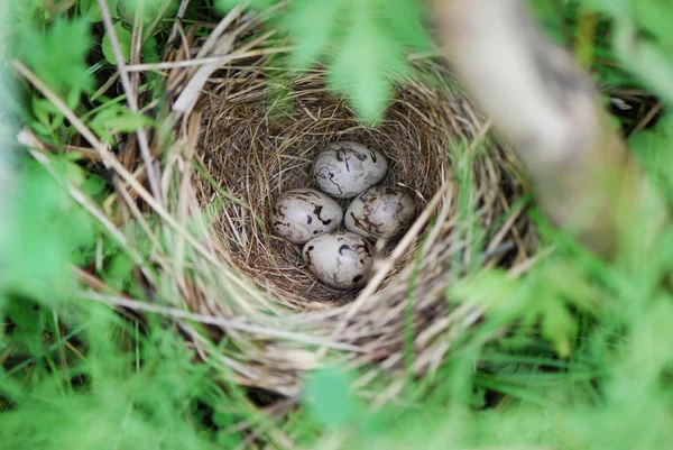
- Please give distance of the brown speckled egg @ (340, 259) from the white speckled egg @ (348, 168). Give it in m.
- ~0.030m
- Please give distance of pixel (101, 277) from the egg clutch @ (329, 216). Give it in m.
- ~0.081m
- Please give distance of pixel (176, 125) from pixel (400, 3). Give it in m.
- ~0.065m
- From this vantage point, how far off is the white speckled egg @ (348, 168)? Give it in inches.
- ~9.6in
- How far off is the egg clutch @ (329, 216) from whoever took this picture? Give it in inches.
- ~9.7in
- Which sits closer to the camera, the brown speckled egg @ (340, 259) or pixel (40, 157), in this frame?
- pixel (40, 157)
